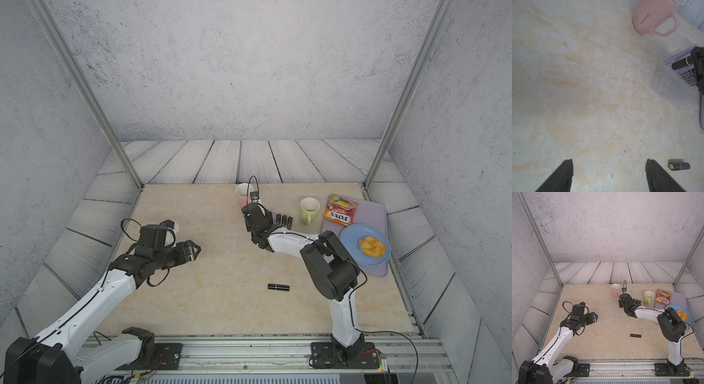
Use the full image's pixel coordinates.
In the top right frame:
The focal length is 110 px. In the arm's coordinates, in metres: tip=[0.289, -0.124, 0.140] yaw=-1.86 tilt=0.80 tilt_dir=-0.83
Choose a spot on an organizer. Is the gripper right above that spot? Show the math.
Organizer: at (670, 86)
Spot straight below the gripper: (575, 142)
Offset right in the image: about 0.305 m
Offset up in the image: about 0.147 m
Image right, in the arm's axes = (cos(yaw), sin(yaw)) = (cos(-1.86), sin(-1.86)) = (-0.285, -0.958)
Image up, in the arm's axes = (-sin(yaw), cos(yaw)) = (0.958, -0.285)
Move = offset right * image right + offset up * image up = 0.305 * (-0.285, -0.958) + 0.147 * (0.958, -0.285) = (0.054, -0.334) m
Goal = tip + move = (0.289, -0.124) + (0.054, -0.334) = (0.343, -0.458) m
Distance to move = sqrt(0.054^2 + (-0.334)^2) = 0.338 m
Lined up (within 0.02 m)? 0.338 >= 0.02, so no
